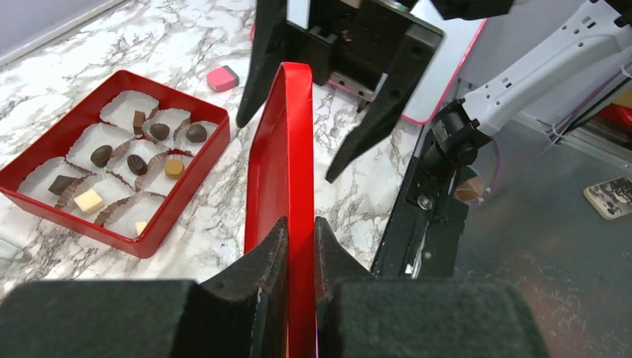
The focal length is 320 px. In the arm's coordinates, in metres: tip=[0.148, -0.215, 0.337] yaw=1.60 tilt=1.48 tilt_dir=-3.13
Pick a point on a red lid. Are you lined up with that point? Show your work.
Red lid: pixel (291, 169)
Where the gripper would land if lowered straight down: (303, 223)
Gap right in the picture ≈ -0.009 m
Gap up in the picture ≈ 0.007 m
Picture right, in the arm's axes = (cos(yaw), sin(yaw)) = (cos(1.60), sin(1.60)) = (-0.029, 1.000)
Picture up, in the arm's axes = (-sin(yaw), cos(yaw)) = (-1.000, -0.029)
Move = gap right × picture right + gap up × picture up = -0.009 × (-0.029, 1.000) + 0.007 × (-1.000, -0.029) = (-0.007, -0.009) m
Target = tip + move = (0.148, -0.215) + (-0.007, -0.009) = (0.141, -0.224) m
Distance to move = √((-0.007)² + (-0.009)²) = 0.011 m
Lined up (within 0.02 m)? 0.011 < 0.02, so yes
